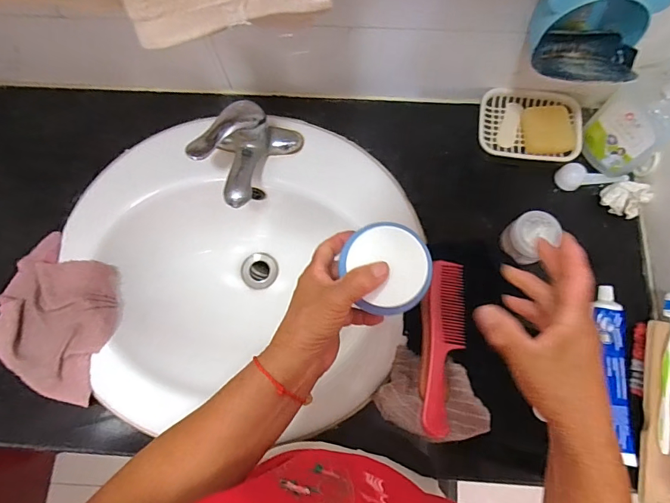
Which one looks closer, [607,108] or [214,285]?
[607,108]

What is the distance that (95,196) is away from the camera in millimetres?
599

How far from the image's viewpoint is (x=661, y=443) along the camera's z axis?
475mm

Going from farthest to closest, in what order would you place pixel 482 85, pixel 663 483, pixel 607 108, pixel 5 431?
pixel 5 431 > pixel 482 85 > pixel 607 108 > pixel 663 483

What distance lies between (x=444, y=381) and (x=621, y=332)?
235mm

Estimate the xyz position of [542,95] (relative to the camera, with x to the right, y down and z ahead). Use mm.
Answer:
(293, -221, 585)

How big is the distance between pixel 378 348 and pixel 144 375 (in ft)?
1.079

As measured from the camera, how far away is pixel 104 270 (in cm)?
57.3

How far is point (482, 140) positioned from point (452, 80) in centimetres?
10.1

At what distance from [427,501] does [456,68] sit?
53.6cm

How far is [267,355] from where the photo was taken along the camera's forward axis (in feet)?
1.118

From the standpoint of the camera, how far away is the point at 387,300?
35.2 cm

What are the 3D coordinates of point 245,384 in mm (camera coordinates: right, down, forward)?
(-71, 106, 328)

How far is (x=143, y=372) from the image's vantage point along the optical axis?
58.1 cm

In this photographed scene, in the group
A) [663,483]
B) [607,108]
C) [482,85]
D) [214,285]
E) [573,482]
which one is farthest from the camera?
[214,285]

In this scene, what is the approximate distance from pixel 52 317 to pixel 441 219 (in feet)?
1.768

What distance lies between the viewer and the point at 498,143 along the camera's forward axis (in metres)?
0.586

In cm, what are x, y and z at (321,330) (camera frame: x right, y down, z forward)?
(-1.1, 6.4, 33.7)

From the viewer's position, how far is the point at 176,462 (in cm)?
30.9

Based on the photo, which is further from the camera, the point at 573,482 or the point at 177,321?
the point at 177,321

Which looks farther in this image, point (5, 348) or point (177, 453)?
point (5, 348)

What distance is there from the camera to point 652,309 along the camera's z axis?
1.765 ft

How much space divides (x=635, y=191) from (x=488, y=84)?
9.74 inches
